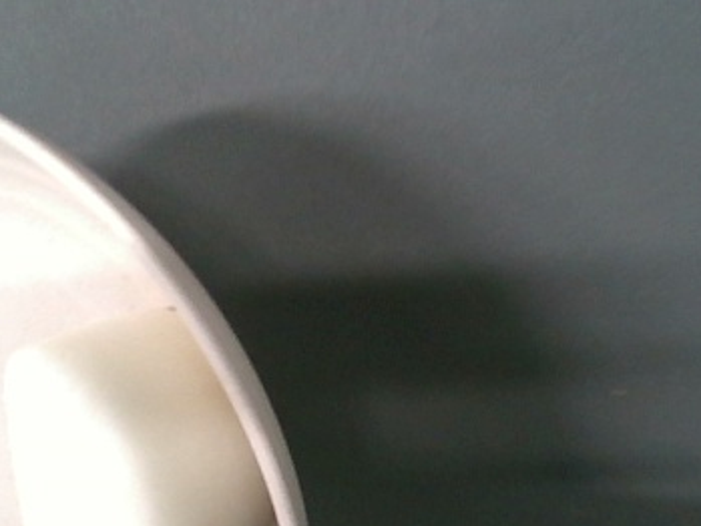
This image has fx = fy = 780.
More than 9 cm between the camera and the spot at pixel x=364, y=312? Yes
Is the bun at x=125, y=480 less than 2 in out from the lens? No
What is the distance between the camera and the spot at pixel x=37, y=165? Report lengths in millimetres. Somewhere near 159 mm.
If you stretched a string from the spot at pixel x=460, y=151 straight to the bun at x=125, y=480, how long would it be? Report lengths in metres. The distance is about 0.102 m.
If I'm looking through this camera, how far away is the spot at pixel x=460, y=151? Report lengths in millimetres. 181 mm.
